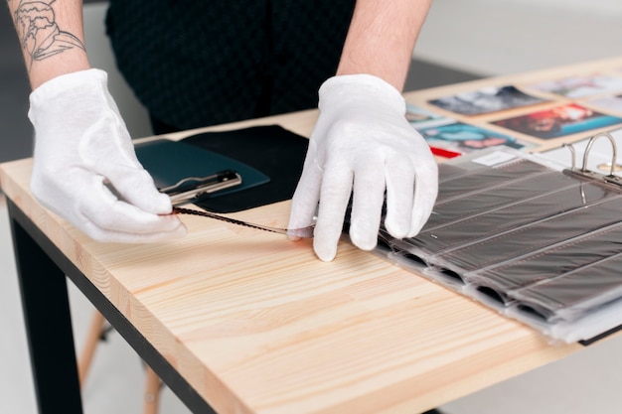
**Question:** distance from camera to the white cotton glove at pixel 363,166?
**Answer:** 1050 millimetres.

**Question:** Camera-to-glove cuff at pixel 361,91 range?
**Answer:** 1176 millimetres.

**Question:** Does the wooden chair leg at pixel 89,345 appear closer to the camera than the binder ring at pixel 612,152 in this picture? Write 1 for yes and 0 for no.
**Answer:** 0

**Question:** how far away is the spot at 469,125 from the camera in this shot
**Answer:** 1454 millimetres.

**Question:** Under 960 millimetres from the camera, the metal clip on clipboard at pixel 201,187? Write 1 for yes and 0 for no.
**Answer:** 0

